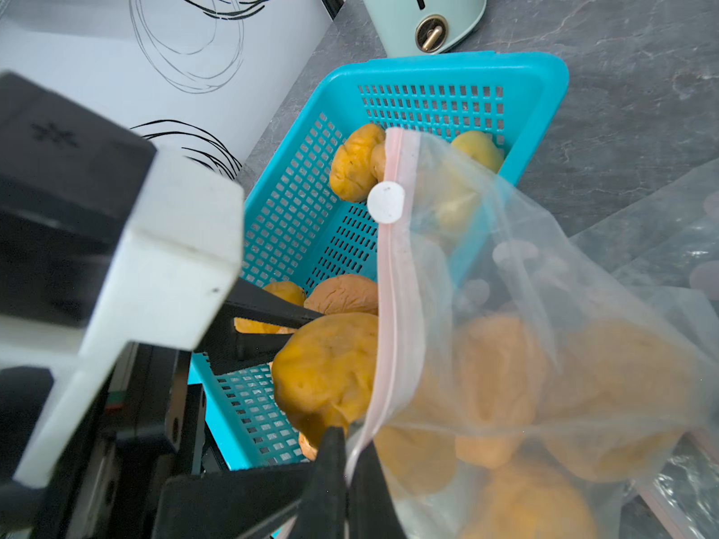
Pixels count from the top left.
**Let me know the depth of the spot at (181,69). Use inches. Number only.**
21.5

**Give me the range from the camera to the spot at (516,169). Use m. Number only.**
0.192

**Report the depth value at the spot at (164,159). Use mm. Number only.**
60

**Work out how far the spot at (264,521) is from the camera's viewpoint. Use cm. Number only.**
8.7

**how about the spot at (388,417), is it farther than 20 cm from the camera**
no

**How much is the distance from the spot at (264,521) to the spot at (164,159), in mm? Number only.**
94

